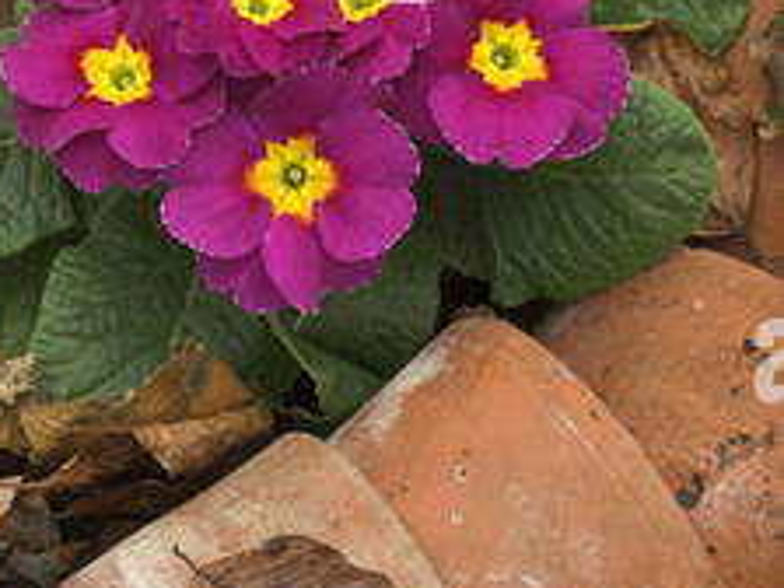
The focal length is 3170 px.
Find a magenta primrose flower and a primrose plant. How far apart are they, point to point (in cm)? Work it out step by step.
Magenta primrose flower: at (295, 190), depth ≈ 52.4 cm
Primrose plant: at (288, 36), depth ≈ 52.3 cm
Difference in the image plane ≈ 2.6 cm
Depth difference = 52.4 - 52.3 = 0.1 cm
Straight-line distance = √(difference in the image plane² + depth difference²) = √(2.6² + 0.1²) = 2.6 cm
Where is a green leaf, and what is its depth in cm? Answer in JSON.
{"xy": [575, 208], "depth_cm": 54.6}
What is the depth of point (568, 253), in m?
0.546
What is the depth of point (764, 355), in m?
0.536
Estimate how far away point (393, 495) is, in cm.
51.6
